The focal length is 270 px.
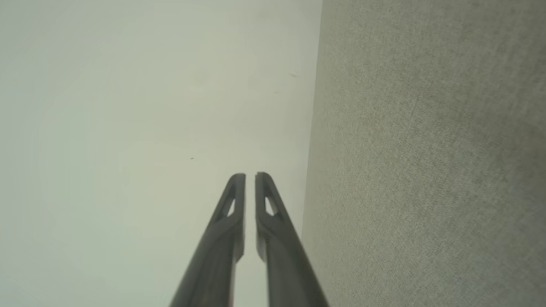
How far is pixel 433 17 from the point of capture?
165mm

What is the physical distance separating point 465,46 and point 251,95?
40.6 centimetres

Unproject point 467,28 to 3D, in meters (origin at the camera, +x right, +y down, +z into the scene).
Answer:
(0.100, -0.064, 0.142)

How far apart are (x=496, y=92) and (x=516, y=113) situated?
1.4 centimetres

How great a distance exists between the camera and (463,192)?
0.147m

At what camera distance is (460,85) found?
147 mm

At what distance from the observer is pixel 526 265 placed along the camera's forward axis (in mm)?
115

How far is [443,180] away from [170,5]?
1.497 feet

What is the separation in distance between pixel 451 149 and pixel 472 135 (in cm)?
1.5

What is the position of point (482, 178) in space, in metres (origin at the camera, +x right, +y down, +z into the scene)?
(0.106, 0.013, 0.136)

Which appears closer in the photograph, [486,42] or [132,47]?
[486,42]

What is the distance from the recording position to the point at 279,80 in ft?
1.689

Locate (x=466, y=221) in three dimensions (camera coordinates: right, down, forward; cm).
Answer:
(10.6, 3.7, 14.6)

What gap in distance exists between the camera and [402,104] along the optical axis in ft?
0.644

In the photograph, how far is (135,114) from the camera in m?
0.488

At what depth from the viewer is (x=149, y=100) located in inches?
18.83

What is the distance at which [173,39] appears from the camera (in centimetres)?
45.0

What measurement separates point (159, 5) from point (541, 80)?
47.6 cm

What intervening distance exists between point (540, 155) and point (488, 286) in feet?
0.235
